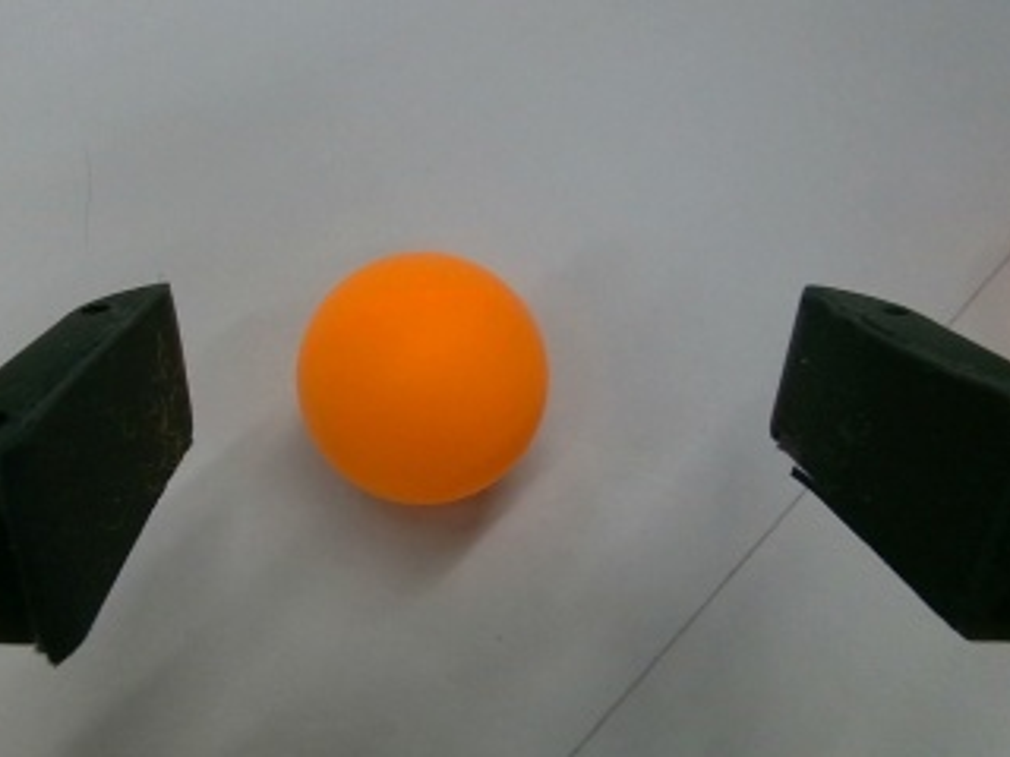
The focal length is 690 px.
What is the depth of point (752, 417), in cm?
13.7
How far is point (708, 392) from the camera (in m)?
0.14
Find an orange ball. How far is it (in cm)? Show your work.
Position in the image: (421, 351)
Edge pixels: (422, 253), (422, 503)
Size in pixels = 503 - 253 = 250 px
Physical size ≈ 3.8 cm
Depth = focal length · physical size / size in pixels = 690 · 3.8 / 250 = 10.5 cm
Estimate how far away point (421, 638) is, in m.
0.12
